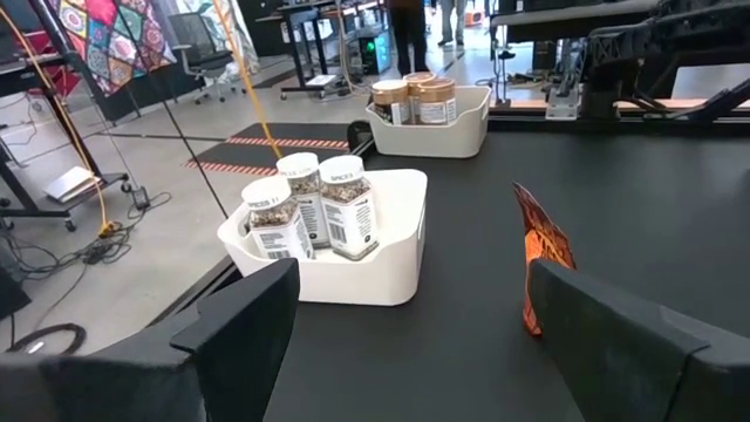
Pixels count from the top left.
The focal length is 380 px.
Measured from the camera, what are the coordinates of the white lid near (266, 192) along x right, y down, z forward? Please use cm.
(-10.6, -2.1, 36.0)
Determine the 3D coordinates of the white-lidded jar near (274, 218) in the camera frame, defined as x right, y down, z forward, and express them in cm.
(-9.8, 0.4, 36.1)
